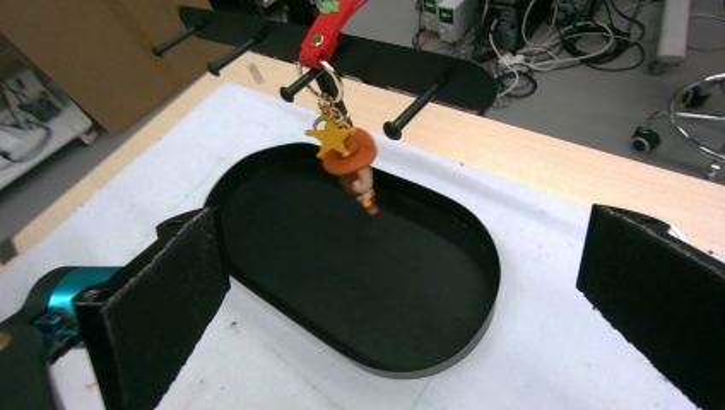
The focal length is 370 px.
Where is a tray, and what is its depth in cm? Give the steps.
Position in the image: (383, 279)
Opposite edges: (304, 326), (402, 180)
Apparent span = √((402 - 304)² + (326 - 180)²) = 176 px
Actual span ≈ 15.4 cm
Distance = focal length × actual span / apparent span = 370 × 15.4 / 176 = 32.4 cm
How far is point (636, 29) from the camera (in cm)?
133.1
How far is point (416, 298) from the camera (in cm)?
30.1
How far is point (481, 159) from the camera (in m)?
0.392
